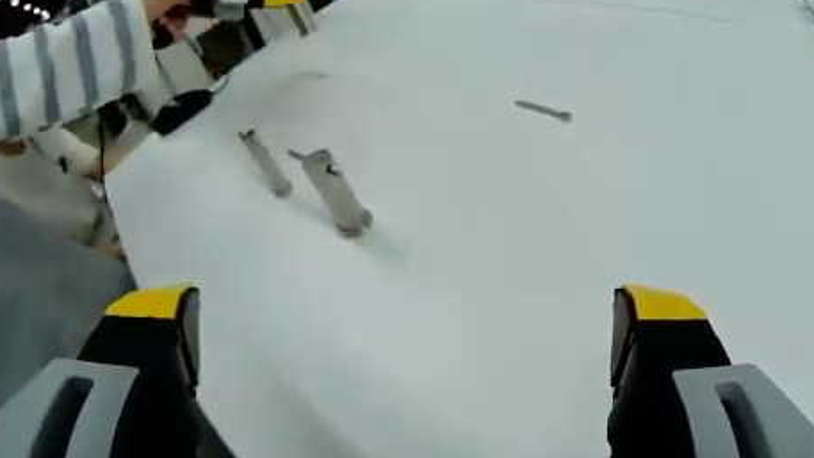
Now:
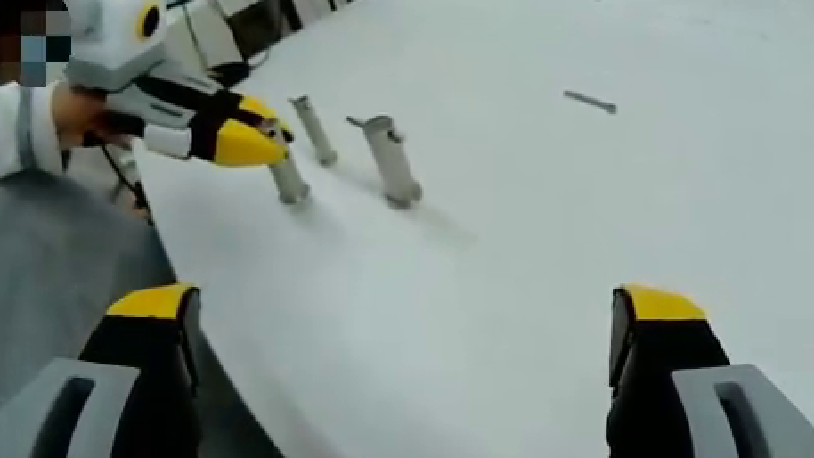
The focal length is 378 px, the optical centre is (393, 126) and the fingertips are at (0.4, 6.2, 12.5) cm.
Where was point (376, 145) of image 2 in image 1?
[317, 179]
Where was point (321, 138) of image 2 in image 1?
[273, 169]
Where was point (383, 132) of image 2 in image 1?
[323, 166]
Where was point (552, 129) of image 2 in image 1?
[503, 144]
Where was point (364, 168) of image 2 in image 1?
[312, 199]
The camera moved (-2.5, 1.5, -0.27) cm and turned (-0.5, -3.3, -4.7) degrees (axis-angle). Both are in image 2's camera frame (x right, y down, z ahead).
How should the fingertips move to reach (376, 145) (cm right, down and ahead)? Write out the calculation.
Same point in image 1: (317, 179)
Lens distortion: small
With the camera's turn undone = (317, 179) rotated by (0.5, 3.3, 4.7) degrees = (336, 170)
Shift in x = 336 - 376 = -40 px
Pixels from centre = 336 - 393 = -57 px
Depth = (focal length × move right - pixels from centre × move ahead) / shift = (378 × (-2.5) - (-57) × (-0.27)) / (-40) = (-945 - 15.39) / (-40) = -960.39 / (-40) = 24.0 cm
Right of the camera = (x - centre x) × depth / focal length = (376 - 393) × 24.0 / 378 = -1.1 cm
Down from the camera = (y - centre y) × depth / focal length = (145 - 126) × 24.0 / 378 = 1.2 cm
Offset = (right, down, depth) - fingertips = (-1.1, 1.2, 24.0) - (0.4, 6.2, 12.5) = (-1.5, -5.0, 11.5) cm
Between the fingers? no
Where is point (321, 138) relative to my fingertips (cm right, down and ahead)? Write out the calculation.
Same point in image 1: (273, 169)
Lens distortion: too large to triangulate
Depth ≈ 31.1 cm
Right of the camera = (x - centre x) × depth / focal length = (321 - 393) × 31.1 / 378 = -5.9 cm
Down from the camera = (y - centre y) × depth / focal length = (138 - 126) × 31.1 / 378 = 1.0 cm
Offset = (right, down, depth) - fingertips = (-5.9, 1.0, 31.1) - (0.4, 6.2, 12.5) = (-6.3, -5.2, 18.6) cm
Between the fingers? no
